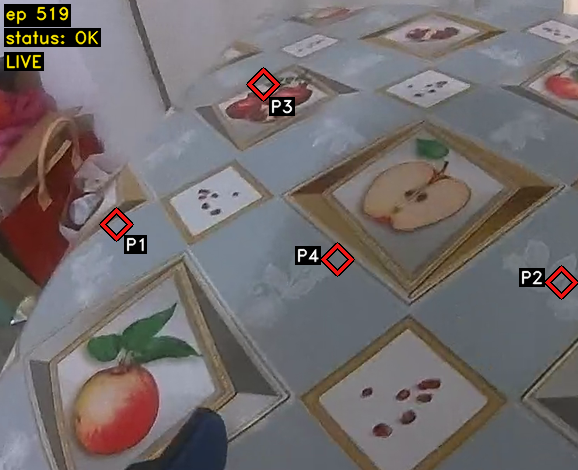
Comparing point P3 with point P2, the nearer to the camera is point P2.
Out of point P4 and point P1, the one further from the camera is point P1.
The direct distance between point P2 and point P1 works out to 299 mm.
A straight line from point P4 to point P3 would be 272 mm long.
